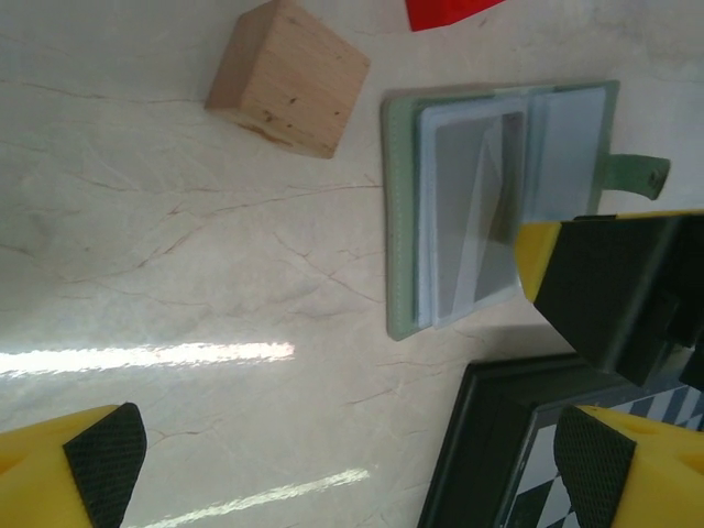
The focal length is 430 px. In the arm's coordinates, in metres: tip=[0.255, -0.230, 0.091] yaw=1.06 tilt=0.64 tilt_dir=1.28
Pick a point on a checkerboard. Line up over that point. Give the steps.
Checkerboard: at (541, 501)
Where the gripper would land: (223, 314)
Gap right in the image: about 0.162 m
Gap up in the image: about -0.152 m
Image right, in the arm's axes = (cos(yaw), sin(yaw)) = (cos(1.06), sin(1.06)) = (0.489, 0.872)
Image up, in the arm's axes = (-sin(yaw), cos(yaw)) = (-0.872, 0.489)
Move = gap right * image right + gap up * image up = 0.162 * (0.489, 0.872) + (-0.152) * (-0.872, 0.489) = (0.212, 0.067) m
Goal = tip + move = (0.255, -0.230) + (0.212, 0.067) = (0.467, -0.163) m
Length of the move = sqrt(0.212^2 + 0.067^2) = 0.222 m
Already lined up (within 0.02 m)? 0.222 >= 0.02, so no
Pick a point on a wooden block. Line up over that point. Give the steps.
Wooden block: at (289, 79)
Where the gripper would land: (223, 314)
Gap right in the image: about 0.012 m
Gap up in the image: about 0.072 m
Image right, in the arm's axes = (cos(yaw), sin(yaw)) = (cos(1.06), sin(1.06)) = (0.489, 0.872)
Image up, in the arm's axes = (-sin(yaw), cos(yaw)) = (-0.872, 0.489)
Move = gap right * image right + gap up * image up = 0.012 * (0.489, 0.872) + 0.072 * (-0.872, 0.489) = (-0.057, 0.046) m
Goal = tip + move = (0.255, -0.230) + (-0.057, 0.046) = (0.198, -0.184) m
Length of the move = sqrt((-0.057)^2 + 0.046^2) = 0.073 m
Already lined up (within 0.02 m)? 0.073 >= 0.02, so no
